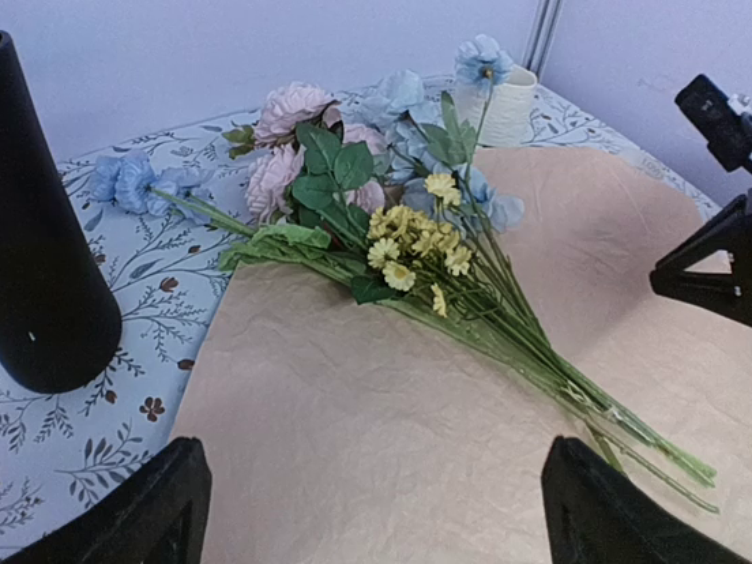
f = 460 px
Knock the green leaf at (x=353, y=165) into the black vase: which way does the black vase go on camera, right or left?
left
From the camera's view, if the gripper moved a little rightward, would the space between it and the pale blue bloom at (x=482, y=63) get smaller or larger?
smaller
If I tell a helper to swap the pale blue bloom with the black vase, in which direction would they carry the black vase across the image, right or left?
right
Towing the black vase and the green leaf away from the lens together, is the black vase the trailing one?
yes
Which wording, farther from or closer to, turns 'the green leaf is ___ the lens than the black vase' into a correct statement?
farther from
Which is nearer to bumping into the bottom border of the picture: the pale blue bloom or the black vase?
the black vase
